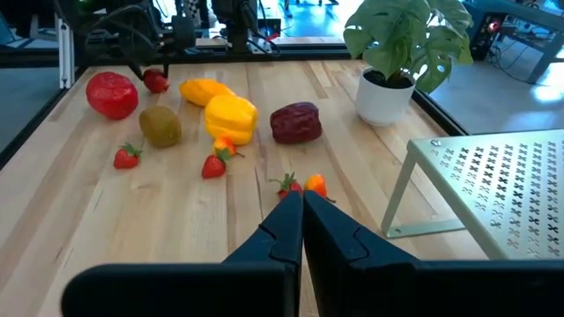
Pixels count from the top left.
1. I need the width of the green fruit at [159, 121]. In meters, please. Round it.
Best guess: 0.06 m.
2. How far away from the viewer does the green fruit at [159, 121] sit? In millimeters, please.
It's 438 mm away.
